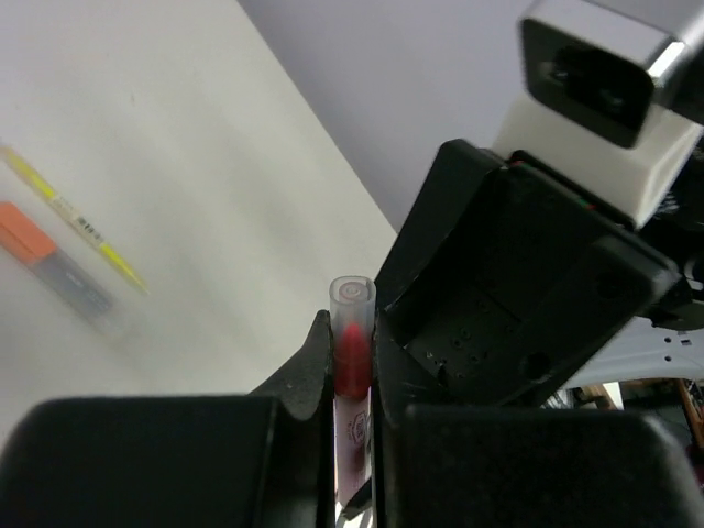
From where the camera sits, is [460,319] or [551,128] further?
[460,319]

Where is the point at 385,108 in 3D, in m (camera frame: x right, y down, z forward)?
(0.043, -0.251, 0.686)

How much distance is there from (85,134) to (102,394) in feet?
0.718

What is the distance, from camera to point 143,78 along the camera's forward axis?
0.434m

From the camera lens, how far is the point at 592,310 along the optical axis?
0.416 feet

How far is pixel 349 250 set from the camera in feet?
1.969

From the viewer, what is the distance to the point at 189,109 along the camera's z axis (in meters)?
0.468

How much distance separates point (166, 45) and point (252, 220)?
218 mm

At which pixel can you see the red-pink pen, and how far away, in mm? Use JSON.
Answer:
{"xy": [352, 380], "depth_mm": 134}

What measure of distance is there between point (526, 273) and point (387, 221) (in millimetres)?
571

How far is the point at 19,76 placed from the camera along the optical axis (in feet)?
1.115

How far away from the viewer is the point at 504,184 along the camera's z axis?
5.84 inches

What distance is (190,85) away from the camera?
48.3 centimetres

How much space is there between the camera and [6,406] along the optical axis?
0.856 ft

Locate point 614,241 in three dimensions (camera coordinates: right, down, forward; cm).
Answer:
(7.6, -0.7, 12.7)

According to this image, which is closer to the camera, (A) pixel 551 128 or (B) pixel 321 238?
(A) pixel 551 128

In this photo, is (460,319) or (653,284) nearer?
(653,284)

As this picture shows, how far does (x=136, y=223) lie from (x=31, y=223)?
8.5 centimetres
